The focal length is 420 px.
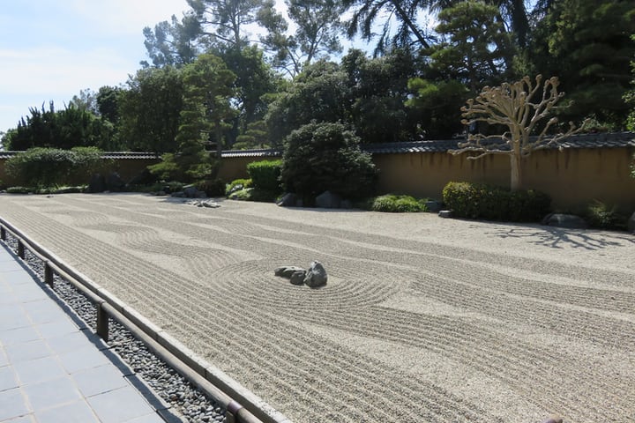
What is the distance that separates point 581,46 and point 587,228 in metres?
5.92

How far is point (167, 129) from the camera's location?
2364cm

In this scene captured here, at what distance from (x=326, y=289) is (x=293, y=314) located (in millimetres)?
898

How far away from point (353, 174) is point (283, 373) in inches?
417

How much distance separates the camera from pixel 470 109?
10375 mm

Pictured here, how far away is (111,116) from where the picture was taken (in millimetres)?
35375

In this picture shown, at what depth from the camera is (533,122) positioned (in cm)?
973

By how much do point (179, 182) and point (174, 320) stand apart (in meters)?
17.5

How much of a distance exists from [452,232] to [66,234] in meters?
7.92

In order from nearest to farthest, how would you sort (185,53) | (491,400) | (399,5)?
(491,400) → (399,5) → (185,53)

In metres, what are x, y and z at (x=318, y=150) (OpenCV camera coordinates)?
(0.04, -1.99, 13.60)

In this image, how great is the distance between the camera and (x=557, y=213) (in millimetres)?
9359

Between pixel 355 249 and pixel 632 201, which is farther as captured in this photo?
pixel 632 201

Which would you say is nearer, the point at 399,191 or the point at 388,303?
the point at 388,303

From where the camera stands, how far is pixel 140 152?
1020 inches

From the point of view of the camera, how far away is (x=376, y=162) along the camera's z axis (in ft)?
48.9

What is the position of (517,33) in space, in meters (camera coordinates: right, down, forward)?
(7.68, -6.87, 16.08)

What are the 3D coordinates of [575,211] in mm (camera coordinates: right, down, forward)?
(5907, 10, 9578)

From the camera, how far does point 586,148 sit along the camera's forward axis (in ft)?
33.1

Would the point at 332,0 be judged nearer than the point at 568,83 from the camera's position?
No

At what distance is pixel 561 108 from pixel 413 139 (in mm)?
5841

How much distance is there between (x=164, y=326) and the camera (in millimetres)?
3877

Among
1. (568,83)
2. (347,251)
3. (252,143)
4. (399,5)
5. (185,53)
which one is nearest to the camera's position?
(347,251)
